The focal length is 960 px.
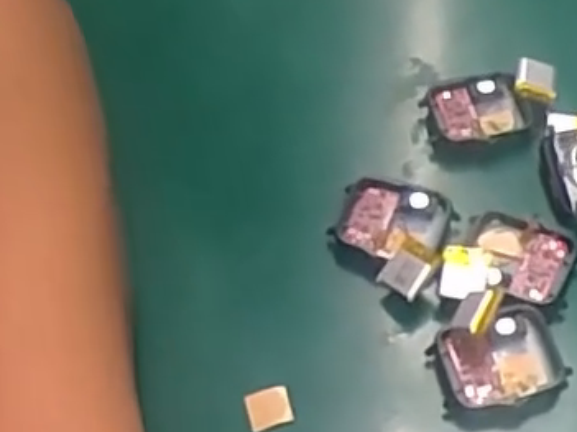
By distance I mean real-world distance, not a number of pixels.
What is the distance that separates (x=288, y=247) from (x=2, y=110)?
0.12m

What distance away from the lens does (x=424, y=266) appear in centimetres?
35.9

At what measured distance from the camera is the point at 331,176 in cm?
41.2

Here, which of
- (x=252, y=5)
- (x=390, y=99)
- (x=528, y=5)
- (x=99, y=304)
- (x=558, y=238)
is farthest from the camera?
(x=528, y=5)

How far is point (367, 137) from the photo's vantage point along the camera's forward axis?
42.4cm

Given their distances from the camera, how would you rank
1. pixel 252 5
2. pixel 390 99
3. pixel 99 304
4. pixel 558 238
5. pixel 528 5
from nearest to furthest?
pixel 99 304 → pixel 558 238 → pixel 390 99 → pixel 252 5 → pixel 528 5

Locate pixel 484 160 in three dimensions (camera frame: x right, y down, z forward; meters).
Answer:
(0.086, -0.025, 0.417)

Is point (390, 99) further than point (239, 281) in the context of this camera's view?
Yes

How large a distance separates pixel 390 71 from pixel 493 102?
2.12 inches

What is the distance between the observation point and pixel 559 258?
0.37 metres

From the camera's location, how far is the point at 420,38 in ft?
1.50

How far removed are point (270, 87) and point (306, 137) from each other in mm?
40

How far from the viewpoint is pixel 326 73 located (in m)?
0.46

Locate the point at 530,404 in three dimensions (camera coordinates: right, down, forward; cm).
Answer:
(8.6, 6.8, 33.6)

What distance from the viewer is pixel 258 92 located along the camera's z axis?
458 millimetres

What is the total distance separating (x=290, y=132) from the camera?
17.25 inches

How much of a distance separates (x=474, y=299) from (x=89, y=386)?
0.454 feet

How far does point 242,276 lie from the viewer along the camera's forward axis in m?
0.40

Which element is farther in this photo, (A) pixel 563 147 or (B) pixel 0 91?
(A) pixel 563 147

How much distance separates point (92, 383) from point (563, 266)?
18.1 centimetres

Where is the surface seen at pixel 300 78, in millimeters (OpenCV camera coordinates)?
(6, -65, 458)

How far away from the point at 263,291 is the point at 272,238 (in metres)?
0.02

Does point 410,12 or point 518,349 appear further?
point 410,12
